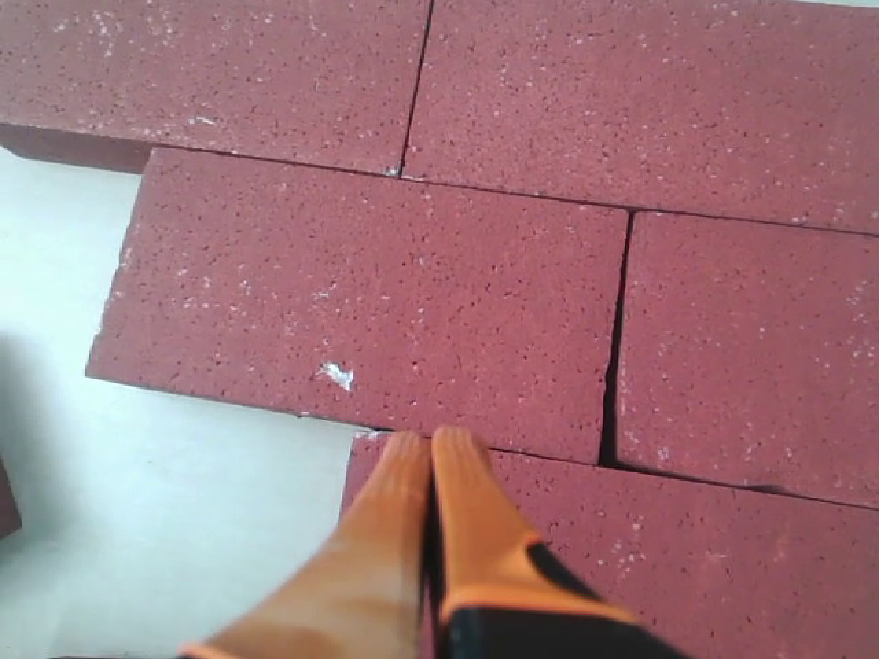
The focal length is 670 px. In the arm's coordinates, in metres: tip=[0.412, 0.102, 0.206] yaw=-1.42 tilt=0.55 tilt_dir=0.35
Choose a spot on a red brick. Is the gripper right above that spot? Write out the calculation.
Red brick: pixel (749, 357)
Where the gripper would land: (476, 448)
Error right in the image ≈ 0.118 m
Error up in the image ≈ 0.042 m
Image right, in the arm's axes = (cos(yaw), sin(yaw)) = (cos(-1.42), sin(-1.42)) = (0.150, -0.989)
Image up, in the arm's axes = (-sin(yaw), cos(yaw)) = (0.989, 0.150)
Move = error right × image right + error up × image up = 0.118 × (0.150, -0.989) + 0.042 × (0.989, 0.150) = (0.059, -0.110) m
Goal = tip + move = (0.412, 0.102) + (0.059, -0.110) = (0.471, -0.008) m
Distance to move = √(0.059² + (-0.110)²) = 0.125 m
Lined up (within 0.02 m)? 0.125 ≥ 0.02, so no
